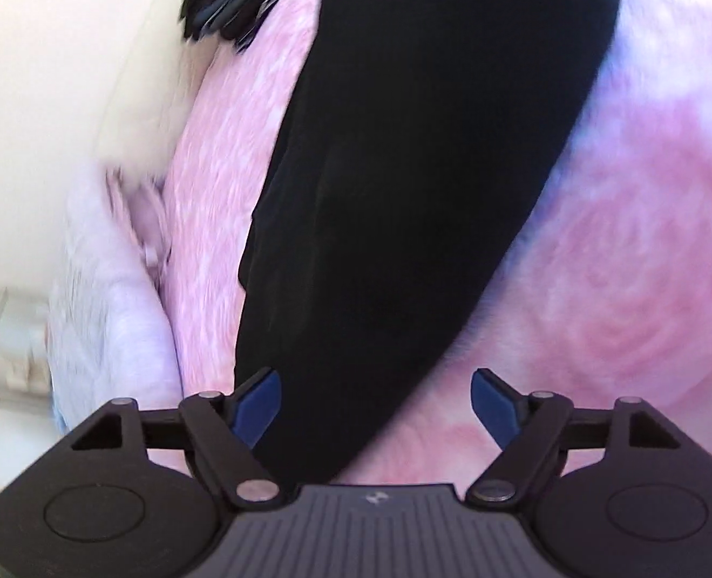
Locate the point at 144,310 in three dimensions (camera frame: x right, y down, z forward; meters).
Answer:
(-0.366, 0.038, 0.627)

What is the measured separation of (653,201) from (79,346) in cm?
91.3

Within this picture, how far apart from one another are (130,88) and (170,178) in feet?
1.012

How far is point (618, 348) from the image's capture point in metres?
0.125

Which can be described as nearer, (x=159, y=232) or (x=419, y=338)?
(x=419, y=338)

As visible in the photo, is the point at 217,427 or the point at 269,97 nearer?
the point at 217,427

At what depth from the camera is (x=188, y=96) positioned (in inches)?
38.51

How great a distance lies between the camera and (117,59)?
33.36 inches

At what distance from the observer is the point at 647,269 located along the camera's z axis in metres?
0.119

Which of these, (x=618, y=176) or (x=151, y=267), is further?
(x=151, y=267)

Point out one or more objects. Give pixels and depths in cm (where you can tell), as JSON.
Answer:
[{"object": "pink rose-patterned blanket", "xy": [653, 257], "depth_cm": 11.7}, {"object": "black garment", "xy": [427, 161]}, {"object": "cream wall", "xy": [33, 95]}]

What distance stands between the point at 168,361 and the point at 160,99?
31.31 inches

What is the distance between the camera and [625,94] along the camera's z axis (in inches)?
5.01

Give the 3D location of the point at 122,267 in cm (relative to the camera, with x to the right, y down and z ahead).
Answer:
(-43.8, -3.8, 66.3)

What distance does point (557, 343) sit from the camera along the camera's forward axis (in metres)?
0.147

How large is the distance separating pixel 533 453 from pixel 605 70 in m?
0.166

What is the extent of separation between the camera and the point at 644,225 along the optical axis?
4.76 inches

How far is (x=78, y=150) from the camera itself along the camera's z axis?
0.952 m
